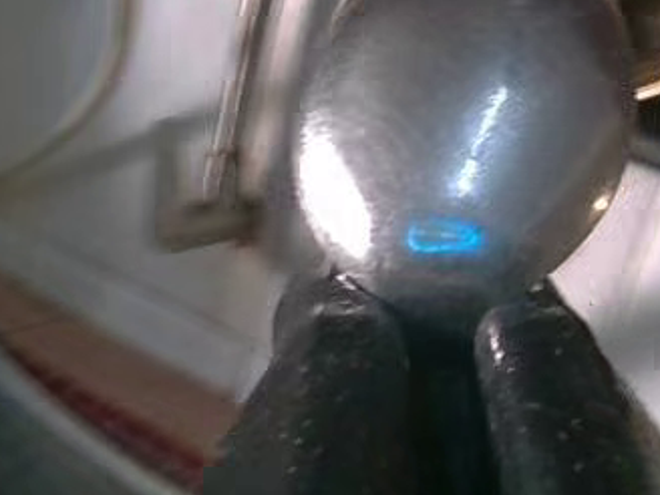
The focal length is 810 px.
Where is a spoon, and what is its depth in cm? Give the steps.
Pixel: (461, 139)
Edges: (321, 57), (617, 178)
Apparent size = sqrt((617 - 321)**2 + (178 - 57)**2) = 320 px
Real size ~ 3.6 cm
Distance = focal length * real size / apparent size = 810 * 3.6 / 320 = 9.1 cm
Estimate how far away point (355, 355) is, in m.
0.071
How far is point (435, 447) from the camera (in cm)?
7.4
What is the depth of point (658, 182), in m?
0.366
